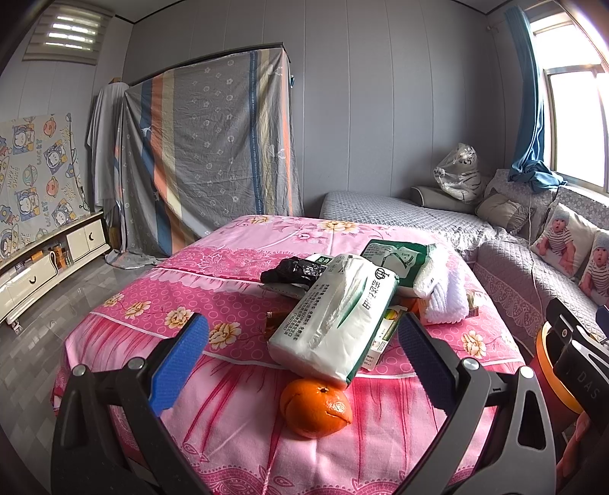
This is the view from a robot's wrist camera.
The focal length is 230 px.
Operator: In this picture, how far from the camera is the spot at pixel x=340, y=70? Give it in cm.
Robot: Maybe 162.2 centimeters.
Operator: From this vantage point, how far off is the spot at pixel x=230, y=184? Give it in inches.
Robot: The depth is 61.5 inches.
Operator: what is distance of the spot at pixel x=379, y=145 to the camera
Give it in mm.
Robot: 1867 millimeters from the camera.
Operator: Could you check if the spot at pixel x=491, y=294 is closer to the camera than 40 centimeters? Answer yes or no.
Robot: no
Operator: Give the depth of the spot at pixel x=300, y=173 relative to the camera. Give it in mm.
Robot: That's 2023 millimeters.
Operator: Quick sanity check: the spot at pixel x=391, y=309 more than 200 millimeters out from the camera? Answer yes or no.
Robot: yes
